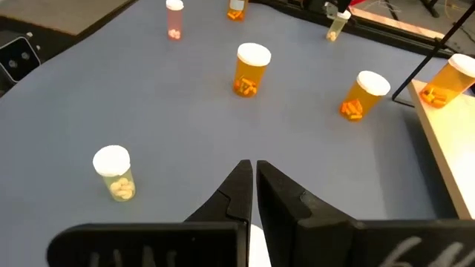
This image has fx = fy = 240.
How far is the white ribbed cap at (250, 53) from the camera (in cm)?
31.8
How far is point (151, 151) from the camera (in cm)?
27.0
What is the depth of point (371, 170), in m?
0.312
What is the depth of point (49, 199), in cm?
21.8
